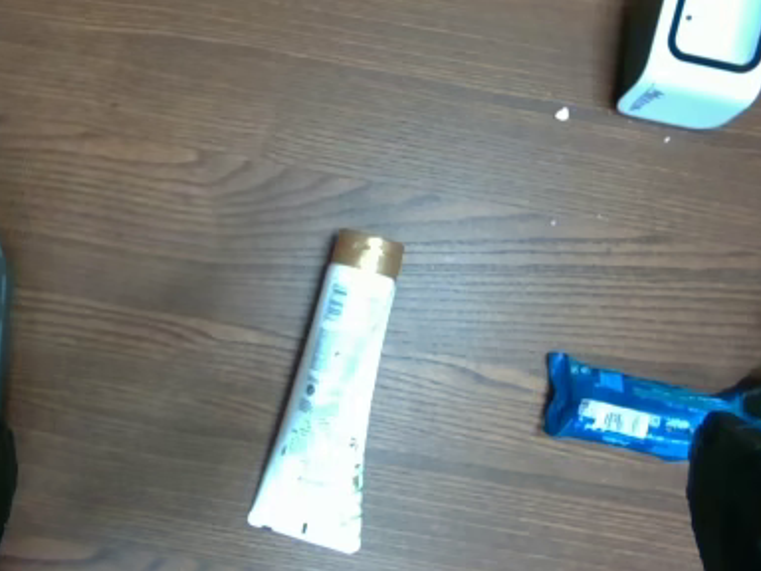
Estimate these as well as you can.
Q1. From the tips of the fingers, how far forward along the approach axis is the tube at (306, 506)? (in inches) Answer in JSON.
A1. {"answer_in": 9.2}

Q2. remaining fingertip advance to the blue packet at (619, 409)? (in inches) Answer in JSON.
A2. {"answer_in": 10.9}

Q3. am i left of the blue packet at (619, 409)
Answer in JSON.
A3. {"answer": true}

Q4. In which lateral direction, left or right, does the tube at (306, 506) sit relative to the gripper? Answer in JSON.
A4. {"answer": "left"}

